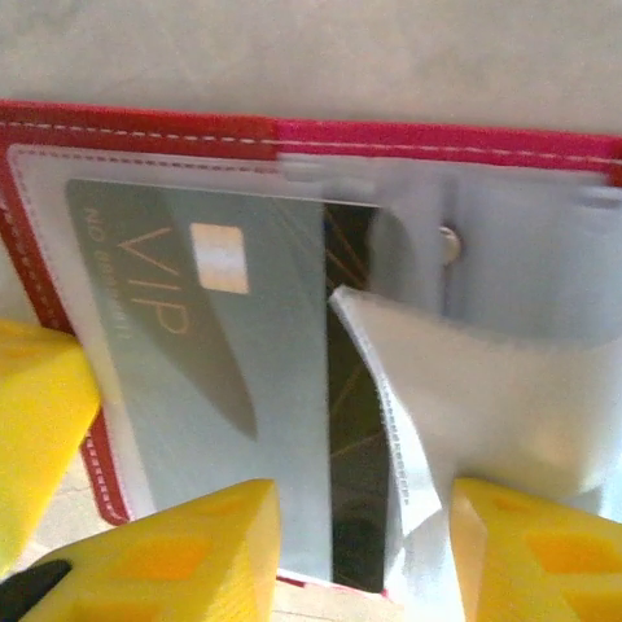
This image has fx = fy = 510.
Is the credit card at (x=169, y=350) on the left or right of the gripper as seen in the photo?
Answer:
Left, as far as I can tell.
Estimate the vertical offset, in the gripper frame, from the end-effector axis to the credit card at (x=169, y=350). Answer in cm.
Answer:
Move 2.4cm up.
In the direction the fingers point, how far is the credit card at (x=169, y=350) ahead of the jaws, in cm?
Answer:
Looks like 1.5cm.
